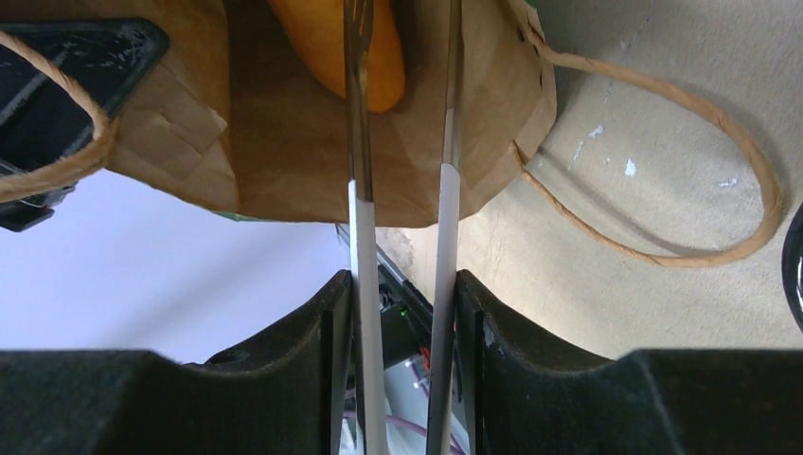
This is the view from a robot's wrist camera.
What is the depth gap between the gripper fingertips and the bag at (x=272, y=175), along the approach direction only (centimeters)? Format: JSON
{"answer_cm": 7.6}
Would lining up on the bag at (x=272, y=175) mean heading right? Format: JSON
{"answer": false}
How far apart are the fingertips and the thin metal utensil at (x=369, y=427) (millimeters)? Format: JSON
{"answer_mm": 52}
